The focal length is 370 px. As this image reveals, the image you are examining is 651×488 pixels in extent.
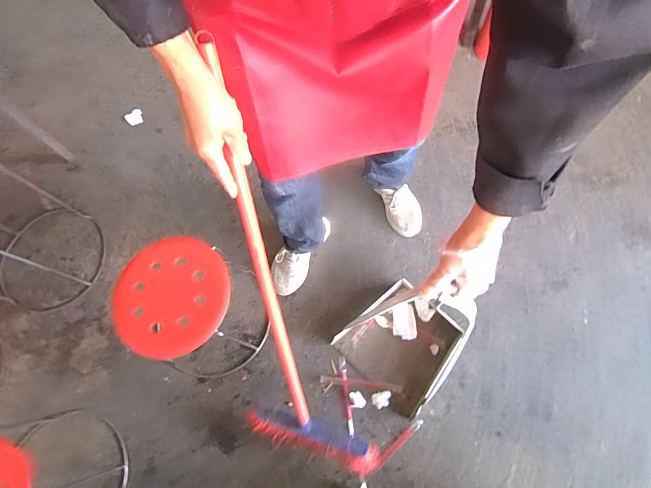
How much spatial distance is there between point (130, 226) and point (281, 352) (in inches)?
31.00

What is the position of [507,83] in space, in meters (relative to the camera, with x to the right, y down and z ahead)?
(0.151, -0.134, 0.311)

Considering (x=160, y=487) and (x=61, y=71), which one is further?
(x=61, y=71)

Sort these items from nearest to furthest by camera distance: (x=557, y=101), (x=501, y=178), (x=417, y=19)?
(x=557, y=101), (x=501, y=178), (x=417, y=19)

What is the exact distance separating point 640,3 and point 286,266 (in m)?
0.92

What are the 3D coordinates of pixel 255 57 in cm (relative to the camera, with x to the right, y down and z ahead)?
(-10.0, -26.5, 53.2)

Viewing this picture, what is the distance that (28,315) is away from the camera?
115.2cm

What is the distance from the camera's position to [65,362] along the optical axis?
1.09 meters

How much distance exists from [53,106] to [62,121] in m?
0.12

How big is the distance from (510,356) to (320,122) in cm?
77.9

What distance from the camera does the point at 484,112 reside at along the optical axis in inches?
14.37

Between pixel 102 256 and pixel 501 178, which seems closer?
pixel 501 178

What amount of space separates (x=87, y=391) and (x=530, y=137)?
1.23 m

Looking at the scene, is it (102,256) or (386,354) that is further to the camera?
(102,256)

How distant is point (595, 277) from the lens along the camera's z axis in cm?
100.8

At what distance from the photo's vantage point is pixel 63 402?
104.4 cm

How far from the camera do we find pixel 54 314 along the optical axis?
3.774ft

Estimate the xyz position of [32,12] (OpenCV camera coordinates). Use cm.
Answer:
(-127.3, -100.8, 162.7)

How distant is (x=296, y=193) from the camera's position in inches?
31.64

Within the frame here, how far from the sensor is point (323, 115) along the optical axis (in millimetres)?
637

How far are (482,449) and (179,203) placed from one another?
44.16 inches

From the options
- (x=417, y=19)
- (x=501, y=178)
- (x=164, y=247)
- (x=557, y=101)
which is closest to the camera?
(x=557, y=101)

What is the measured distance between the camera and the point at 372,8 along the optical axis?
469 mm
